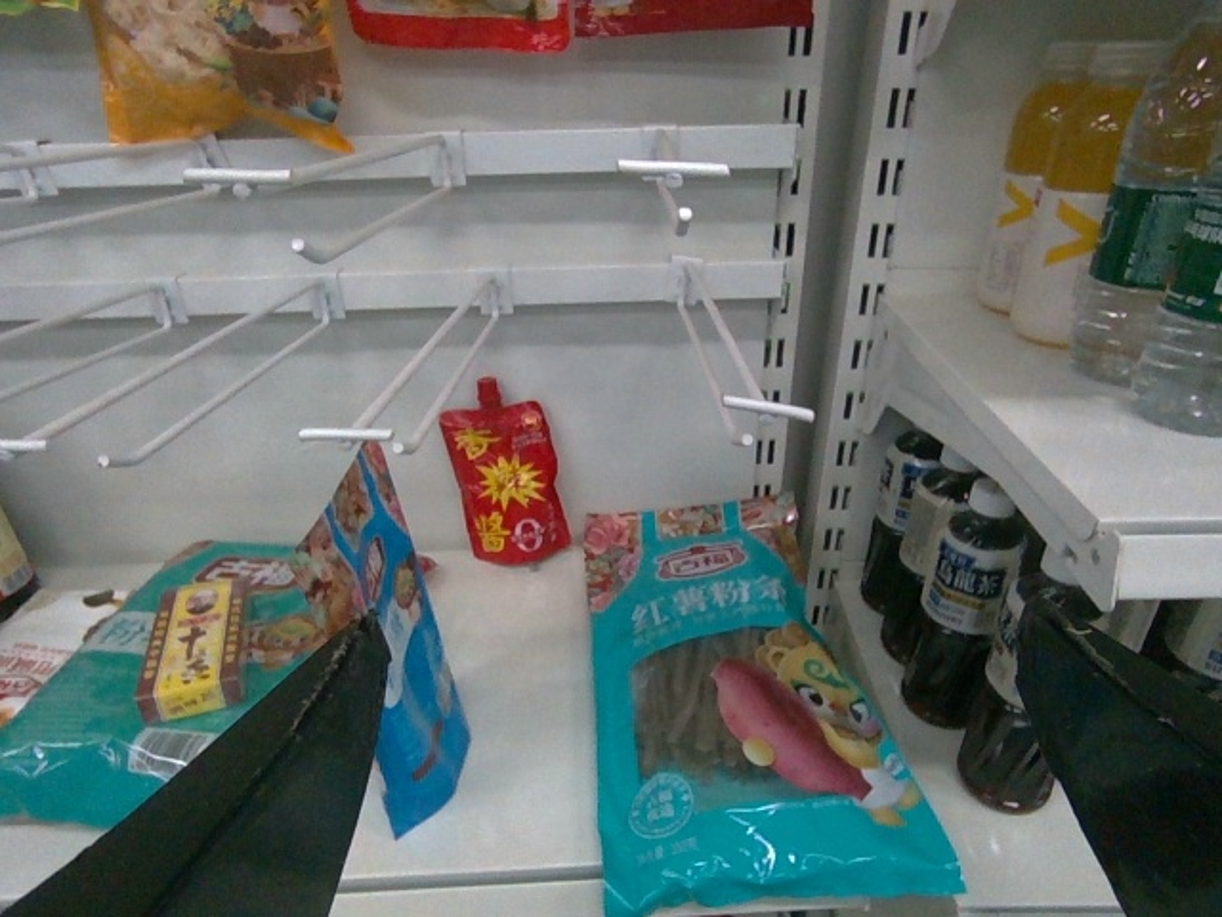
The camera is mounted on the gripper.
Question: Which way, left or right in the image, would the white cap at (x=986, y=497) be shoved if the colourful packet at (x=499, y=444) were pushed straight into it?
Answer: right

Question: Taking error as where the robot ended minus where it should be, in image x increasing rightward: if it should be at the colourful packet at (x=499, y=444) but ended at the white cap at (x=986, y=497), is the error positive or negative?
Answer: positive

